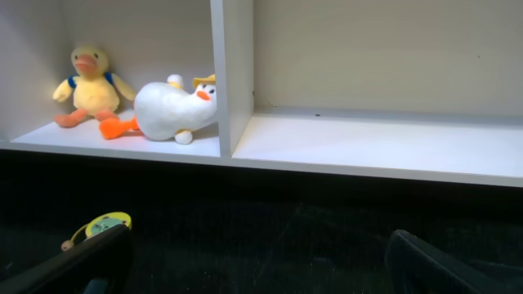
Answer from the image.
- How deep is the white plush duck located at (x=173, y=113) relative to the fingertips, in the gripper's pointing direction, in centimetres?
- That'd be 24.2 cm.
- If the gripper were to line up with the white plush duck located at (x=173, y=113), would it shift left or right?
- Left for the white plush duck located at (x=173, y=113).
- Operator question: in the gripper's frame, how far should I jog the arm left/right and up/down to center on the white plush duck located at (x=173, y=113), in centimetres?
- The gripper should go 11.3 cm left and 4.5 cm down.
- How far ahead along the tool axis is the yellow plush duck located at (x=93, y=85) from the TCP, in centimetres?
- 33.6 cm along the approach axis.
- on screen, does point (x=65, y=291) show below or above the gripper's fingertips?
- Point (x=65, y=291) appears below the gripper's fingertips in the shot.
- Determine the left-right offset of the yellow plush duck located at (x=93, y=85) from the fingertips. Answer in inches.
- It's 10.5 in left.
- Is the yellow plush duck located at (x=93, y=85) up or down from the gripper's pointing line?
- It's down.
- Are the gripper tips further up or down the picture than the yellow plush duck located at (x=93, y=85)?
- The gripper tips are further down in the picture.
